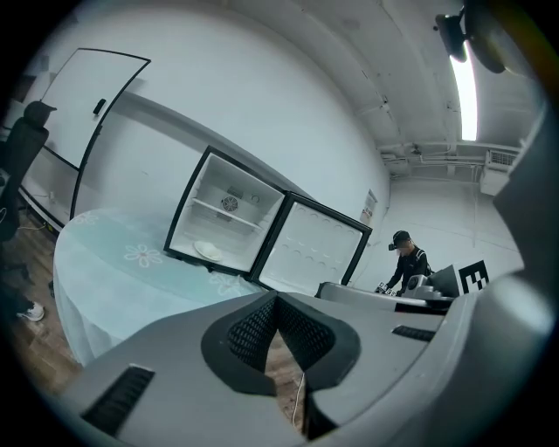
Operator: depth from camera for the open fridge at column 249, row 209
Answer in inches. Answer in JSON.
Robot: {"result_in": 30.0}
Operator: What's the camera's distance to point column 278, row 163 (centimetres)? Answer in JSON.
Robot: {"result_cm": 107.6}
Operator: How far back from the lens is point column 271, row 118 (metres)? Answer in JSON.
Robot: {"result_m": 0.959}
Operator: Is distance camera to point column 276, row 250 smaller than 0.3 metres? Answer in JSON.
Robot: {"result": false}
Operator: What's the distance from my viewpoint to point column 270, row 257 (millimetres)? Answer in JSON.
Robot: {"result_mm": 570}
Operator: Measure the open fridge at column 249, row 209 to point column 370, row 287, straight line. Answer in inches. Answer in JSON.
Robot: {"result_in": 94.1}
